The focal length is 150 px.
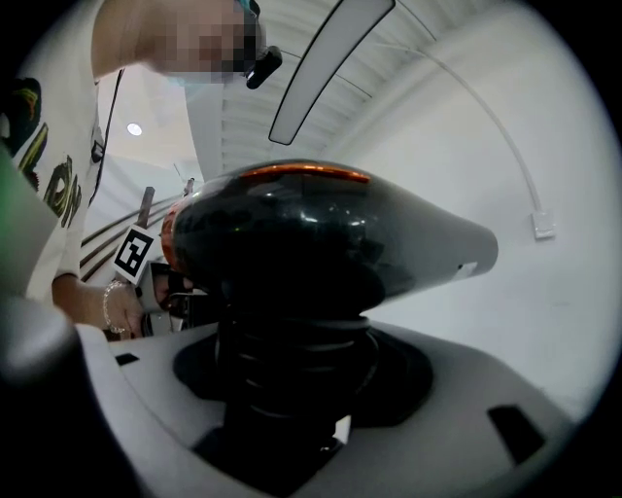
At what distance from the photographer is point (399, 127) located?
26.19 inches

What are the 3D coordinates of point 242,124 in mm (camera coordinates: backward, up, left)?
(-1085, 1161, 630)

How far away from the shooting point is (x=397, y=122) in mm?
674

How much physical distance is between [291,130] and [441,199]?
1.04 m

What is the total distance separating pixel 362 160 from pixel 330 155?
50.2cm

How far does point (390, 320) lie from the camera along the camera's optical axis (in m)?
0.72

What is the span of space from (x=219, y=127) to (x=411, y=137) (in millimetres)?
1513

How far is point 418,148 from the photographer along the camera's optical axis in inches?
23.12

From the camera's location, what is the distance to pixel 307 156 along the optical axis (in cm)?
164.4

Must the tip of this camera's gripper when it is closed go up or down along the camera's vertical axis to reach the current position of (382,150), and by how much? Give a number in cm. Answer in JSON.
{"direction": "up", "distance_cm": 69.0}

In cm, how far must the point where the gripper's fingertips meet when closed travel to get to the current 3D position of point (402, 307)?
79.1

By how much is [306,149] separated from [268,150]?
1.440ft

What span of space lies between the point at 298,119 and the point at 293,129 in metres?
0.10

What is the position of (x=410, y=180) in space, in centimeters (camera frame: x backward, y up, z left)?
(-65.2, 35.6, -54.1)

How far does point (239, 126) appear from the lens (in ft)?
3.61

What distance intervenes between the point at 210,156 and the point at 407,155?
1823 mm

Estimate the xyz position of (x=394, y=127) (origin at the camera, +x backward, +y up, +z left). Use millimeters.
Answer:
(-702, 758, -540)

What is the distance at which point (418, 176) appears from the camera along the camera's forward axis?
0.61 meters

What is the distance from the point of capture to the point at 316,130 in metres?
1.25

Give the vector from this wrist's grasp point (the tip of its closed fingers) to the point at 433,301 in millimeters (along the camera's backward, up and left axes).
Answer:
(-418, -190, -572)

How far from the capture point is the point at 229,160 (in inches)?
60.56

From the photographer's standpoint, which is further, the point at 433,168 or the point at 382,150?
the point at 382,150
